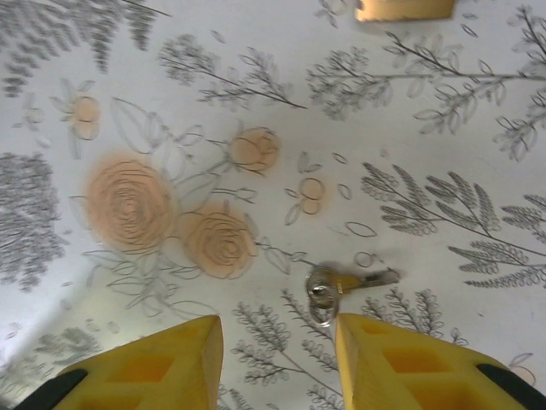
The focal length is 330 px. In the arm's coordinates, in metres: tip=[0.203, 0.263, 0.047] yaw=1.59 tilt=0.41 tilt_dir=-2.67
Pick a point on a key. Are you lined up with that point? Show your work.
Key: at (341, 284)
Spot straight below the gripper: (296, 290)
Gap right in the picture ≈ 0.017 m
Gap up in the picture ≈ 0.003 m
Picture right, in the arm's axes = (cos(yaw), sin(yaw)) = (cos(1.59), sin(1.59)) = (-0.019, 1.000)
Picture up, in the arm's axes = (-sin(yaw), cos(yaw)) = (-1.000, -0.019)
Move = gap right · picture right + gap up · picture up = 0.017 · (-0.019, 1.000) + 0.003 · (-1.000, -0.019) = (-0.003, 0.017) m
Target = tip + move = (0.203, 0.263) + (-0.003, 0.017) = (0.200, 0.280) m
Length of the move = √((-0.003)² + 0.017²) = 0.017 m
Lined up (within 0.02 m)? 0.017 < 0.02, so yes
